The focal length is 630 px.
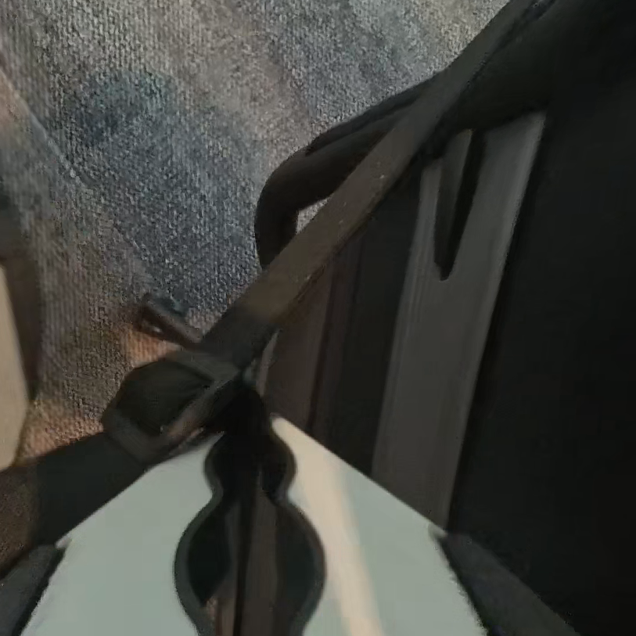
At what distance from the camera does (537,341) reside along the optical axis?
280mm

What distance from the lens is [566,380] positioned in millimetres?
258

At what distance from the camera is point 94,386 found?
0.810m

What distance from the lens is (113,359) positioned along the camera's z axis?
2.703 ft

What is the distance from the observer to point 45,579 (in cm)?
7.8

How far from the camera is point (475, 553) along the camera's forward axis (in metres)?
0.091

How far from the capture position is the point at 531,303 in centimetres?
29.0
